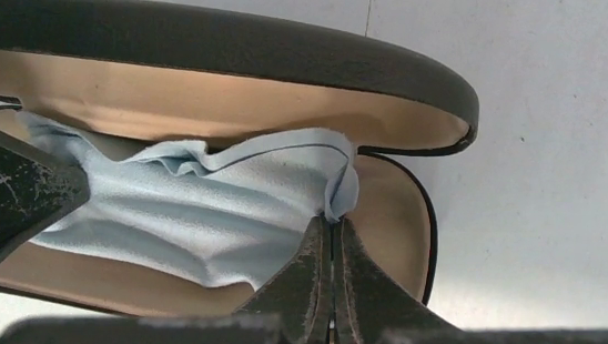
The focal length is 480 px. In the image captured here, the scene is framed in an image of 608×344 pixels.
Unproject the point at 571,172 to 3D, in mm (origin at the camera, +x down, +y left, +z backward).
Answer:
(0, -83, -142)

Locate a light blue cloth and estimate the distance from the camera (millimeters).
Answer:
(196, 203), 159 millimeters

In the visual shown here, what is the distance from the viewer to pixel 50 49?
0.088m

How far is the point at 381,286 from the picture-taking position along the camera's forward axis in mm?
91

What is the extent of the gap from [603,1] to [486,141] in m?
0.053

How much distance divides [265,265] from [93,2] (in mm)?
98

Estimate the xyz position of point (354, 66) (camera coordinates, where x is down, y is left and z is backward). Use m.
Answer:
(-0.020, -0.010, -0.092)

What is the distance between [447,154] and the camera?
0.146m

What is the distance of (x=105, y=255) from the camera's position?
0.168 meters

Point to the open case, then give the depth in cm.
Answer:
[196, 98], 14.8 cm

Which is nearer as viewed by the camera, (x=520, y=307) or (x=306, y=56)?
(x=306, y=56)

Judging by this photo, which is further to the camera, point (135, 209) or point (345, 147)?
point (135, 209)

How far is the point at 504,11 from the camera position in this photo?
5.55 inches

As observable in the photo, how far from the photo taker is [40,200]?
0.484 feet

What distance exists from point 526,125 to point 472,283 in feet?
0.174

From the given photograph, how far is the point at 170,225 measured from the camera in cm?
16.3

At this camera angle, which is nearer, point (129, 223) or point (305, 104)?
point (305, 104)

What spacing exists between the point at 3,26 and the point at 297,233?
95 millimetres

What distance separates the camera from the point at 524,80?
0.142 m
